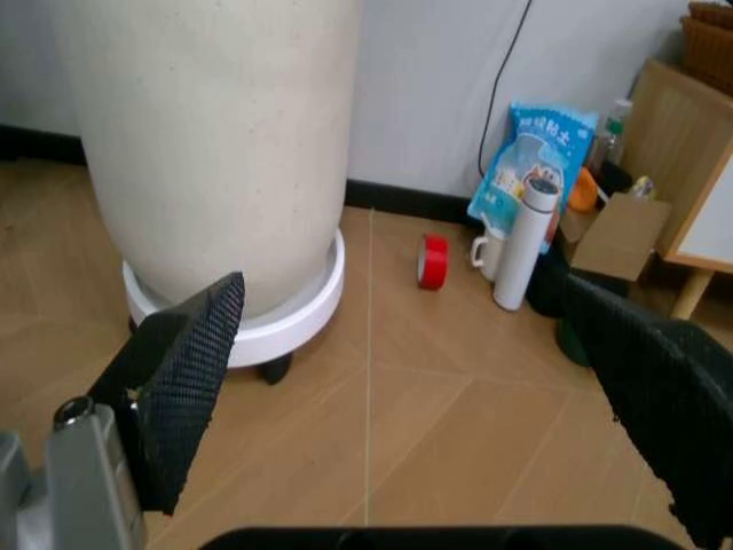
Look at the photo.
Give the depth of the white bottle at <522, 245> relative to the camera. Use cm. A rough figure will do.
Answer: 79cm
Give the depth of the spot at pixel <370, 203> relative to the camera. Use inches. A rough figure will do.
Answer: 42in
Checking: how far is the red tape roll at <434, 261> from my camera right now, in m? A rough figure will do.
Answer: 0.82m
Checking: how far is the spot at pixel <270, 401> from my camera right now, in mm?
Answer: 635mm
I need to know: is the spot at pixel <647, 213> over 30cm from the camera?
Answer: yes
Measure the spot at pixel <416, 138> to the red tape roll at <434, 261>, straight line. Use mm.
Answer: 307mm
